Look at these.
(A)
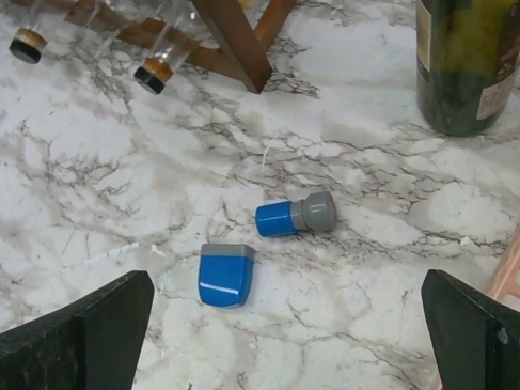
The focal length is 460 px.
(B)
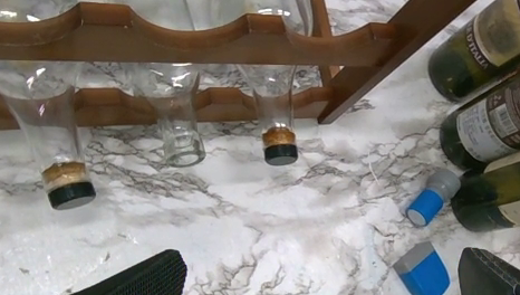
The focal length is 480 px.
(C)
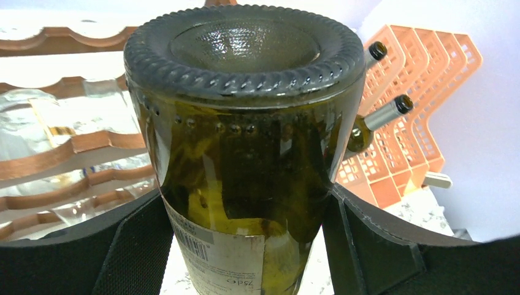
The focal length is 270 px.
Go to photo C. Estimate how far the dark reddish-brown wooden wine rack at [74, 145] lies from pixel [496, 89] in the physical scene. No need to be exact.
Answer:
885 mm.
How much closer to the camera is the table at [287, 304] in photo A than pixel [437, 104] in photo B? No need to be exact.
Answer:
170 mm.
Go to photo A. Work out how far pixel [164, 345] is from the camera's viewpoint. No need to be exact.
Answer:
409 mm.
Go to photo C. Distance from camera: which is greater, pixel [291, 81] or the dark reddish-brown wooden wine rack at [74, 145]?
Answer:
The dark reddish-brown wooden wine rack at [74, 145].
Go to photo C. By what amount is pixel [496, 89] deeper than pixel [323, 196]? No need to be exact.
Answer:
565 mm.
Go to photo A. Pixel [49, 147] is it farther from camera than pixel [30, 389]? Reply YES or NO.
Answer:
YES.
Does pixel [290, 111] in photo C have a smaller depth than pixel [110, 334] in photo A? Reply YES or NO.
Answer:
YES.
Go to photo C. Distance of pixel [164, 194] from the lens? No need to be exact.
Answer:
92 mm.
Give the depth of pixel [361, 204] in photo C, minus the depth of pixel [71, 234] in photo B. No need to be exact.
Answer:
-289 mm.
